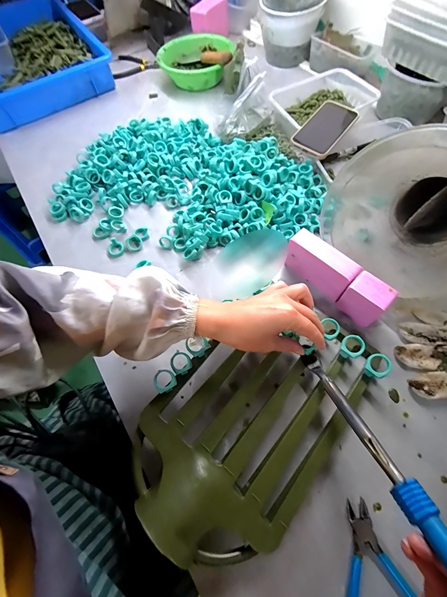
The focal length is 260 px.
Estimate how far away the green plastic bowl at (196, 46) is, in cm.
71.5
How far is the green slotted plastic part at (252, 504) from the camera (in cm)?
31.9
